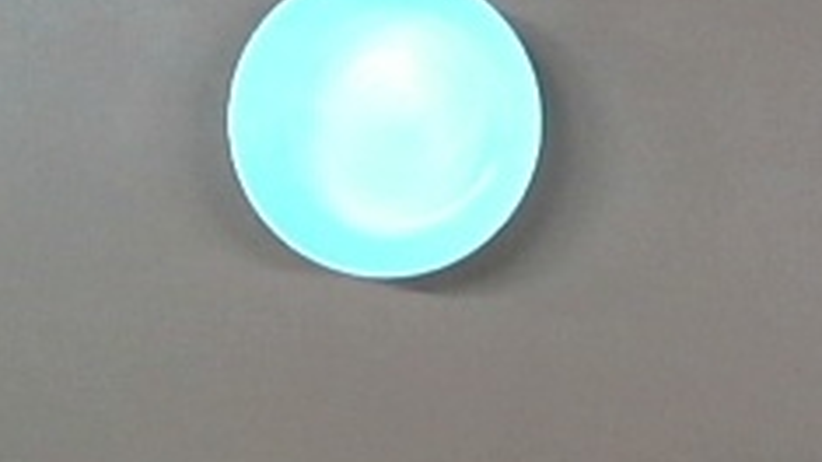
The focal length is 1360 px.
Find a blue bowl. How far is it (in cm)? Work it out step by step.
Pixel: (386, 110)
Edges: (229, 122), (540, 122)
Span in pixels = 540 - 229 = 311 px
Physical span ≈ 12.2 cm
Distance from the camera = focal length * physical span / span in pixels = 1360 * 12.2 / 311 = 53.4 cm
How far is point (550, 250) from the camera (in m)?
0.565
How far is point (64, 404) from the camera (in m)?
0.566
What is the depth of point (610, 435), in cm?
56.6
